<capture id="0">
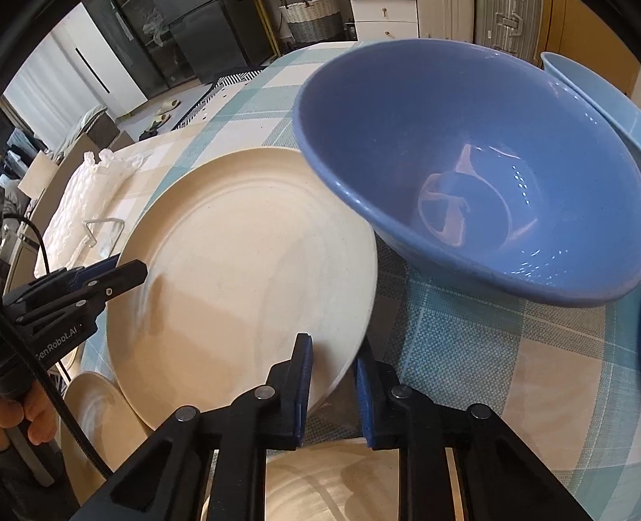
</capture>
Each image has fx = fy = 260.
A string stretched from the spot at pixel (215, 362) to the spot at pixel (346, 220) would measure 11 centimetres.
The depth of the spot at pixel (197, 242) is 18 centimetres.
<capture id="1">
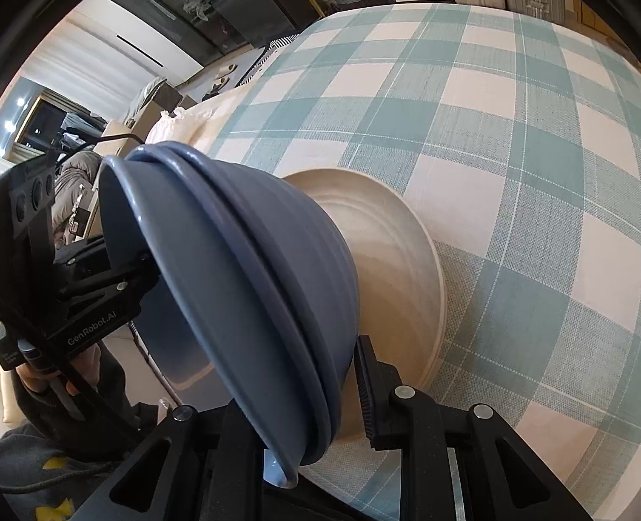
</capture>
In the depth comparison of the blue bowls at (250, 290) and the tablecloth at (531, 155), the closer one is the blue bowls.
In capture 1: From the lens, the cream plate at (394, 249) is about 17 centimetres away.
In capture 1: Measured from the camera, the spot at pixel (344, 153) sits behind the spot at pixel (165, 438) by 20 centimetres.
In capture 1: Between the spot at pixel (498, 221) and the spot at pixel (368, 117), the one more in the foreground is the spot at pixel (498, 221).
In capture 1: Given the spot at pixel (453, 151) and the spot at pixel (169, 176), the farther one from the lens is the spot at pixel (453, 151).
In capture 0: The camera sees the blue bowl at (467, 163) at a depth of 14 centimetres.
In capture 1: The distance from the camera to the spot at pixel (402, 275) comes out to 17 centimetres.
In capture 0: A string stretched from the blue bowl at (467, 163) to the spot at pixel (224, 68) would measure 215 centimetres.
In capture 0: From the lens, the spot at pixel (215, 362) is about 14 centimetres away.
